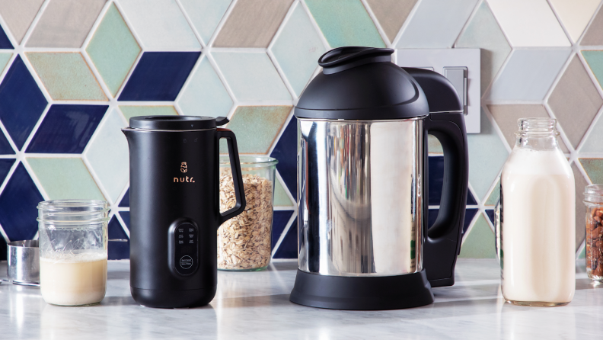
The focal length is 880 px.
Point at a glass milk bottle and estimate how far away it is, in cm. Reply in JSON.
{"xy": [537, 219], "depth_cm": 100.7}
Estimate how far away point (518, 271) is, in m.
1.02
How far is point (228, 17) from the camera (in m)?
1.27
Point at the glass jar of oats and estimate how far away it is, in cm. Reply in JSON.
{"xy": [250, 222], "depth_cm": 119.6}
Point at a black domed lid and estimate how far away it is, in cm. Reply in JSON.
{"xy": [362, 88], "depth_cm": 98.7}
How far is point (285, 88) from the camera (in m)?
1.28
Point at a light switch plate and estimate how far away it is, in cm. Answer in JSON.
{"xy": [454, 73], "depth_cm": 126.3}
